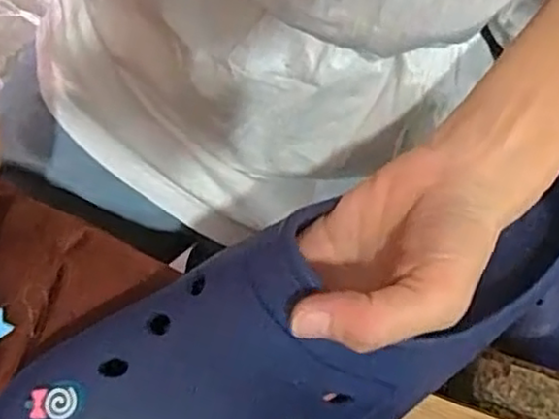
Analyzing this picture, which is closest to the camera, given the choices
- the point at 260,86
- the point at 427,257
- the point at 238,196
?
the point at 427,257

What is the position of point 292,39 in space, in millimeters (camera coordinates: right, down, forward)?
(7, -96, 387)

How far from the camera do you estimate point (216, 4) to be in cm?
40.6

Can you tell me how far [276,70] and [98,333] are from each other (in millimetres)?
190

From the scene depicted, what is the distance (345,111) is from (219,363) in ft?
0.643

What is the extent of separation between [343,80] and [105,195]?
0.202 metres

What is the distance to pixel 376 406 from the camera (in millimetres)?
300

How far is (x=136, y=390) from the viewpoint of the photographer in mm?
286

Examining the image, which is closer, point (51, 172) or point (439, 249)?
point (439, 249)

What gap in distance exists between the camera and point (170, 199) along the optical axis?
0.495m

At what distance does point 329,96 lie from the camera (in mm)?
413

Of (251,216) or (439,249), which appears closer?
(439,249)

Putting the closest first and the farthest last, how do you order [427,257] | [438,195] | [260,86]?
[427,257] < [438,195] < [260,86]

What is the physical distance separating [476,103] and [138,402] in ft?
0.650

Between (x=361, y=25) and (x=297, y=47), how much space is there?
5.8 cm

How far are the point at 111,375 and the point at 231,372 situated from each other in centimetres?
5.2

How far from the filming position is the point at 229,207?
469 millimetres

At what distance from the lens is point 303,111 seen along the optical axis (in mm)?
420

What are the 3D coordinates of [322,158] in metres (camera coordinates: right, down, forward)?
(0.027, -0.033, 0.441)

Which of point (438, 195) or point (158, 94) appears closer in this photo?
point (438, 195)

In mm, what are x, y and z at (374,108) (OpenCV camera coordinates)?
(56, -61, 414)

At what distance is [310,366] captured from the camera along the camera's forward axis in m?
0.273

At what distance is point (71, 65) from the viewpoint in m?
0.496
